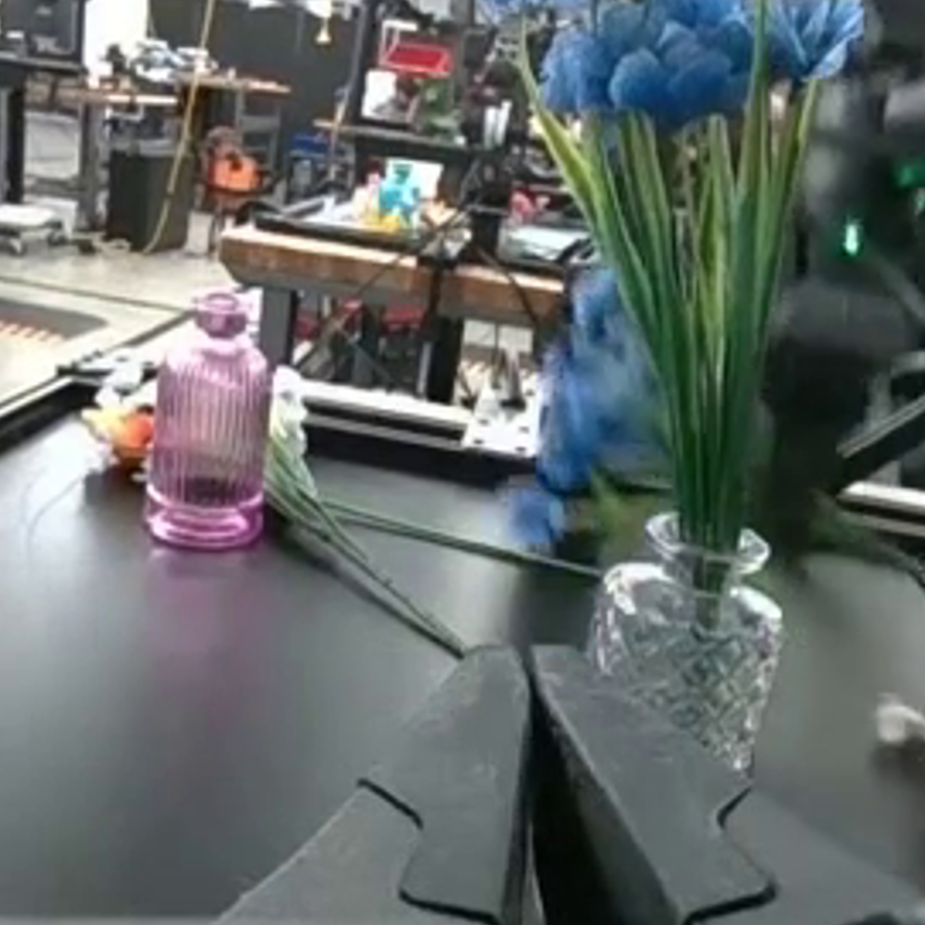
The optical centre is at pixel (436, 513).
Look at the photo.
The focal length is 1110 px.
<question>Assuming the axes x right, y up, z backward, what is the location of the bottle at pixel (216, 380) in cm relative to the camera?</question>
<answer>(-11.3, 6.8, -57.7)</answer>
